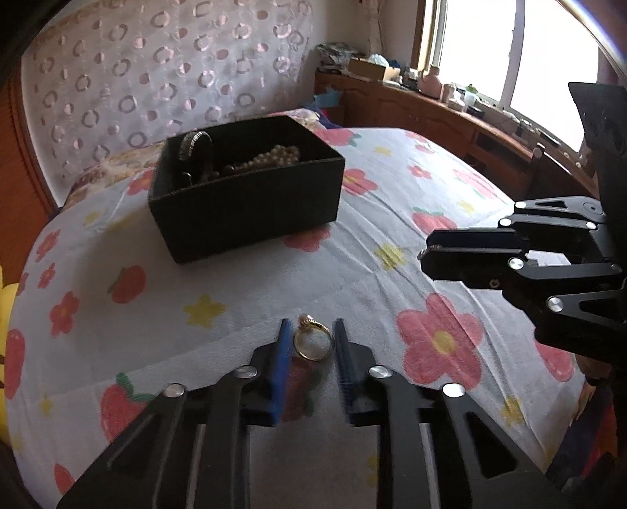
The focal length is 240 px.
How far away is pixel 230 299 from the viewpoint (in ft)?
0.464

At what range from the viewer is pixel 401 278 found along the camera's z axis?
16.0cm

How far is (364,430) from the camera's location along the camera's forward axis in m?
0.097

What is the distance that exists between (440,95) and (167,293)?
70.68 inches

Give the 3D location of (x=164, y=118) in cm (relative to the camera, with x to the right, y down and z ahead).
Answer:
(-113.7, -112.8, 132.3)

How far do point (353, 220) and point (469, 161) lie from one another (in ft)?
4.186

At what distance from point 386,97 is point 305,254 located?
1.634 metres

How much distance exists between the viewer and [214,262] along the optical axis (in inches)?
6.25

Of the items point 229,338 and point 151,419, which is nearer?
point 151,419

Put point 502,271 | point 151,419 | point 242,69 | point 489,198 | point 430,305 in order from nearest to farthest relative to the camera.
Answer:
point 151,419 → point 502,271 → point 430,305 → point 489,198 → point 242,69

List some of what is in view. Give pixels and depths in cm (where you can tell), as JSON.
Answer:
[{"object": "dark bangle", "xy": [196, 147]}, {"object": "pearl", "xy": [312, 345], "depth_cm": 12.7}, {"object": "flowered bedspread", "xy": [220, 282], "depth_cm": 14.9}, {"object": "cluttered wooden ledge", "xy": [451, 106], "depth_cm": 100.1}, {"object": "open black box", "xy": [243, 212], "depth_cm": 14.6}]

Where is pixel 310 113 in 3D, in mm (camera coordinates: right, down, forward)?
(-13, -839, 1135)

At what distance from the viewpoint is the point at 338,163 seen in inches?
5.81

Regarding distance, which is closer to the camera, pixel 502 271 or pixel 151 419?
pixel 151 419

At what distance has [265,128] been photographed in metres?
0.217

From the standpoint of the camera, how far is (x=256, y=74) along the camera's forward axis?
144.2 cm

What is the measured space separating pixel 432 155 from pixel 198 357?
40.1cm

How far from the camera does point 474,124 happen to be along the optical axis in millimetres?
877
